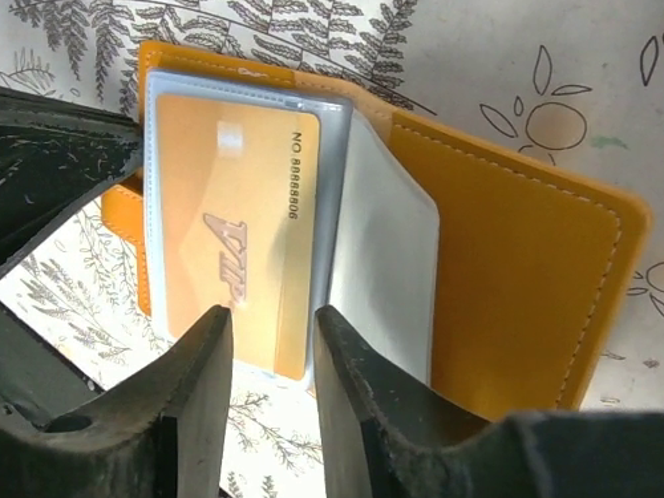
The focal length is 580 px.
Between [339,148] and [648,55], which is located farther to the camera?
[339,148]

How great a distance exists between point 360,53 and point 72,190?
10.0 centimetres

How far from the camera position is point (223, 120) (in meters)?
0.160

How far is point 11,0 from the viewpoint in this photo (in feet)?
0.658

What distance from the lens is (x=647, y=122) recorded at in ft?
0.425

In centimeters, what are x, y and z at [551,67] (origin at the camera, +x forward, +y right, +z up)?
(13.3, 4.9, 4.1)

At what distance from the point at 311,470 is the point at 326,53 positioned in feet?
0.492

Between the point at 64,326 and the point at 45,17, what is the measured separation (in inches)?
5.43

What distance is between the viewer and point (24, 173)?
16.5 cm

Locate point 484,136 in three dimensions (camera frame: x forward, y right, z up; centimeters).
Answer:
(14.5, 3.7, 2.8)

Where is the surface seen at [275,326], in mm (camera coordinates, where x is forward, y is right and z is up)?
(177, -18, -24)

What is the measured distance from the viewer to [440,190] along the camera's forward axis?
0.139 m

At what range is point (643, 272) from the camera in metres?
0.141

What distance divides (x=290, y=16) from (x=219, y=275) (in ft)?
0.261

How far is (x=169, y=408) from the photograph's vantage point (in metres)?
0.079

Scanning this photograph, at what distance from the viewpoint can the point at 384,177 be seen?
13.7 centimetres

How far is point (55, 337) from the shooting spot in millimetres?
267

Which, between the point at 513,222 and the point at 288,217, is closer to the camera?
the point at 513,222

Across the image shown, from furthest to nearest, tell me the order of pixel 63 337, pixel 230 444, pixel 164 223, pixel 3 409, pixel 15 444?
1. pixel 3 409
2. pixel 63 337
3. pixel 230 444
4. pixel 164 223
5. pixel 15 444

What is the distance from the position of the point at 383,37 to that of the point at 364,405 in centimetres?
10.0

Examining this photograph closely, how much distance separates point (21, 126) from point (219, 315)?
0.083 meters

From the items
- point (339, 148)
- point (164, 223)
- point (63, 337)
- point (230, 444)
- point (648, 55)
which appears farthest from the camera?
point (63, 337)
